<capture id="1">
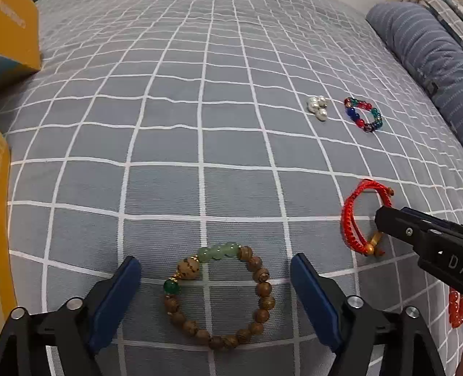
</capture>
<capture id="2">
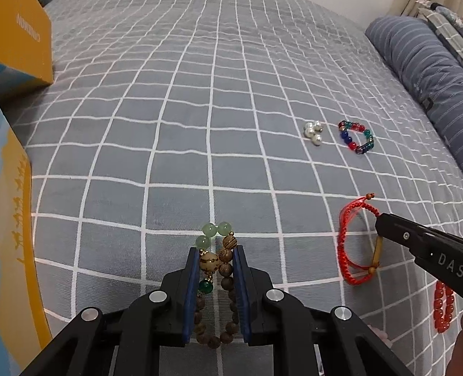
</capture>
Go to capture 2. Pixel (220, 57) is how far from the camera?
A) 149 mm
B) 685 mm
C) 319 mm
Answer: C
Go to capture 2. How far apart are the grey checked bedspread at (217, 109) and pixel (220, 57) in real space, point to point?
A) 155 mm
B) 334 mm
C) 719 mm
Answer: A
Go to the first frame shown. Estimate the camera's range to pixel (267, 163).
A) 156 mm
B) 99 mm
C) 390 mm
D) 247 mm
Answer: A
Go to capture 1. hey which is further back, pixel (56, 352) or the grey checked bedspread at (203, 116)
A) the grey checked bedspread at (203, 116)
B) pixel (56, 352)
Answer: A
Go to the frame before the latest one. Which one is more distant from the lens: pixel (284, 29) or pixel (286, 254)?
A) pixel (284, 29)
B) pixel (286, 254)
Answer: A
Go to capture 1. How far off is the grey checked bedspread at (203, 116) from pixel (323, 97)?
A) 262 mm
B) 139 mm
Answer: B
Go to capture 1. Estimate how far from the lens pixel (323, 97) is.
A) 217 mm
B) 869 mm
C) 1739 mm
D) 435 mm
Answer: A
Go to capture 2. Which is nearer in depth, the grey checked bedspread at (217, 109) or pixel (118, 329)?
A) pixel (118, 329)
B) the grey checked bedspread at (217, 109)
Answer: A
